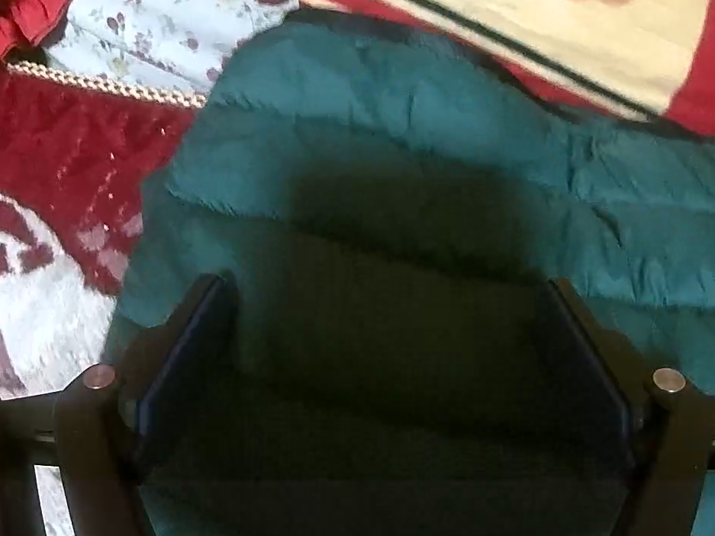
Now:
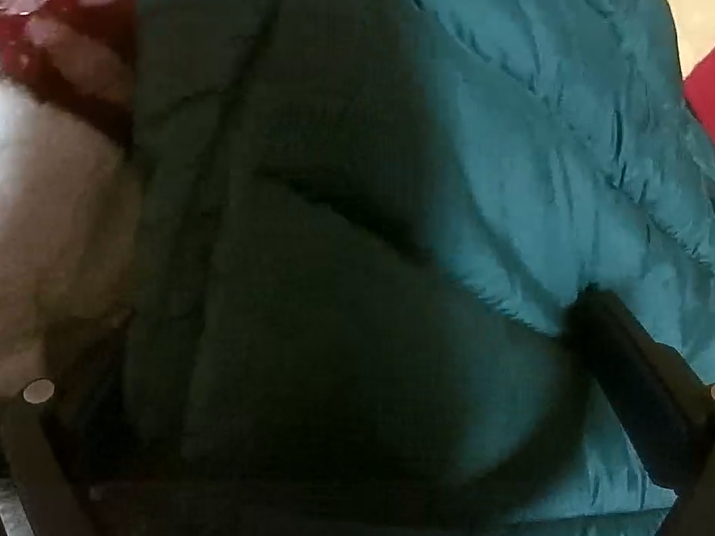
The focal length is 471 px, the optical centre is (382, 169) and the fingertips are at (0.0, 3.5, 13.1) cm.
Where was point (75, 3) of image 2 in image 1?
[124, 236]
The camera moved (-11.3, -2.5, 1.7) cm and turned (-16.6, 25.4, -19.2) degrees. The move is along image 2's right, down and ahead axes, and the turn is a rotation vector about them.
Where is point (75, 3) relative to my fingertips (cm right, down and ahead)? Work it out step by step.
In image 1: (124, 236)
Lens distortion: significant, but it mostly cancels in the depth
Without the rotation = (124, 236) rotated by (16.6, -25.4, 19.2) degrees = (-271, -90)
Disparity in x = -271 - 75 = -346 px
Pixels from centre = -271 - 382 = -653 px
Depth = (focal length * move right - pixels from centre * move ahead) / disparity = (471 * (-11.3) - (-653) * 1.7) / (-346) = (-5322.3 - (-1110.1)) / (-346) = -4212.2 / (-346) = 12.2 cm
Right of the camera: about -9.9 cm
Down from the camera: about -5.4 cm
From the fingertips = (right, down, depth) - fingertips = (-9.9, -5.4, 12.2) - (0.0, 3.5, 13.1) = (-9.9, -8.9, -0.9) cm
Would closing now pinch that exact spot? no
